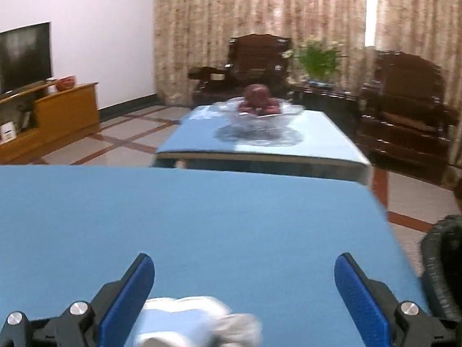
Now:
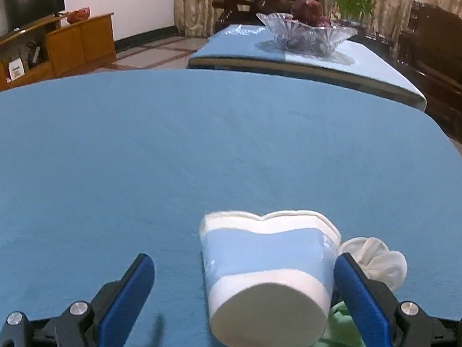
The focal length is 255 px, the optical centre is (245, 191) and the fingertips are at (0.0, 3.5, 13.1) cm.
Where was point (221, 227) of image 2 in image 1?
[149, 308]
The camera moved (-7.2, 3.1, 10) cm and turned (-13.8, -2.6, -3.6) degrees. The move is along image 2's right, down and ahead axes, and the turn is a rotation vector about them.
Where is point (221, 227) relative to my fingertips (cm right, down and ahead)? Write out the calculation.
Match in image 1: (149, 308)
Lens distortion: too large to triangulate
Estimated depth ≈ 13.7 cm
Right of the camera = (x - centre x) · depth / focal length = (221 - 245) · 13.7 / 255 = -1.3 cm
Down from the camera = (y - centre y) · depth / focal length = (227 - 191) · 13.7 / 255 = 1.9 cm
From the fingertips = (right, down, depth) - fingertips = (-1.3, 1.9, 13.7) - (0.0, 3.5, 13.1) = (-1.3, -1.6, 0.6) cm
If I closed now, would that point be between the fingertips? maybe
